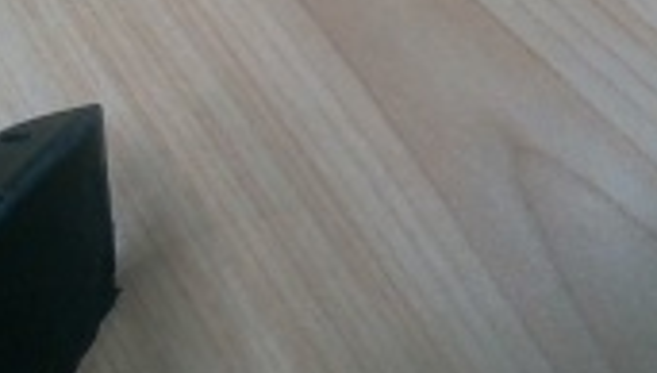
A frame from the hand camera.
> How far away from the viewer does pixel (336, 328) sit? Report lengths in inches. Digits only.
3.9
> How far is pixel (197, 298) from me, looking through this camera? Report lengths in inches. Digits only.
4.0
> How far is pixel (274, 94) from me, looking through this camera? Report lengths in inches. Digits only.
4.4
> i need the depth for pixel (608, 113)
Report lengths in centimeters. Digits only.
11.0
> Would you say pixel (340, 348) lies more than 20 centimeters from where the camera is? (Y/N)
N
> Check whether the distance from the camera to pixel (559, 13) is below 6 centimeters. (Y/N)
N
